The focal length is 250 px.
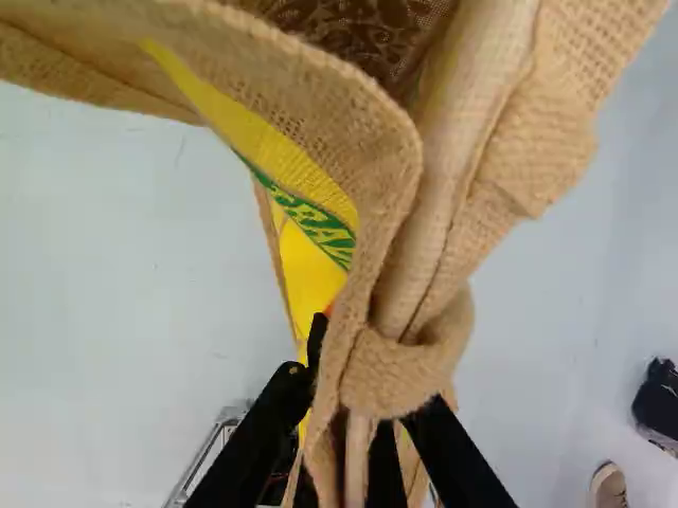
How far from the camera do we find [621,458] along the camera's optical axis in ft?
2.772

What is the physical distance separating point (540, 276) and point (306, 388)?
33.04 inches

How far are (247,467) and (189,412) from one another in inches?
35.72

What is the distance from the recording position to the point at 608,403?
80.7 cm

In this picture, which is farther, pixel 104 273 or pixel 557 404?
pixel 557 404

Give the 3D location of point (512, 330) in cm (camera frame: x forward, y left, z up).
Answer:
(75.6, -49.1, -19.7)

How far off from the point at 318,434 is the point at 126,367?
95.4cm

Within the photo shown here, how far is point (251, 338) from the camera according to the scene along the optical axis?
73.9 centimetres

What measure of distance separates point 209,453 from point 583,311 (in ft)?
3.627

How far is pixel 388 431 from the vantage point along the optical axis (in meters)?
0.099

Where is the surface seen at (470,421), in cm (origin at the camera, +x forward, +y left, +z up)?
(79.9, -38.8, -49.8)

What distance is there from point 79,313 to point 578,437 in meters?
1.622

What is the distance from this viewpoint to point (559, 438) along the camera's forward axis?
81.9 centimetres

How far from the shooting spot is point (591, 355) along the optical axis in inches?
30.55

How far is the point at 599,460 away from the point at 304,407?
4.261 feet

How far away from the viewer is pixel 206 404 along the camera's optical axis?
767 millimetres

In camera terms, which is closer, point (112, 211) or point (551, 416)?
point (112, 211)

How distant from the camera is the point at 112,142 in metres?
0.646

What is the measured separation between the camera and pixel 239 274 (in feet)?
2.328

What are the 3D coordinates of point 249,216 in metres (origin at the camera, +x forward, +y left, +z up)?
(0.685, 0.269, 0.133)
